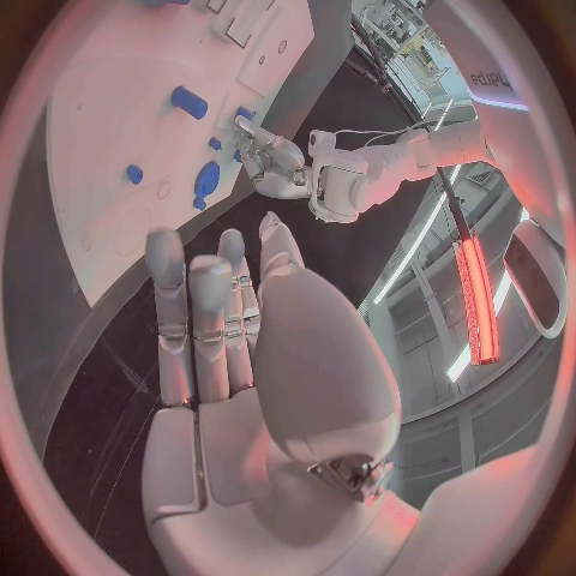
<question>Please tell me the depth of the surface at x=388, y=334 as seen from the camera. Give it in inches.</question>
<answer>The surface at x=388, y=334 sits about 83.0in away.</answer>
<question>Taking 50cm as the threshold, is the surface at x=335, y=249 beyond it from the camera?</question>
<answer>Yes</answer>
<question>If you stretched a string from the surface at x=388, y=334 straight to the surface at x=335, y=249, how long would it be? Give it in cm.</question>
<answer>It comes to 175.7cm.</answer>
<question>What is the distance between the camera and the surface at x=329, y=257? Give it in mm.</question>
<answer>1139mm, roughly.</answer>
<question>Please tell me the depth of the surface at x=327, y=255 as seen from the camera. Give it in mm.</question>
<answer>I'd estimate 1130mm.</answer>
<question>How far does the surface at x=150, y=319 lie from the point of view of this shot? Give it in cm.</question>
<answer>Estimated at 55.6cm.</answer>
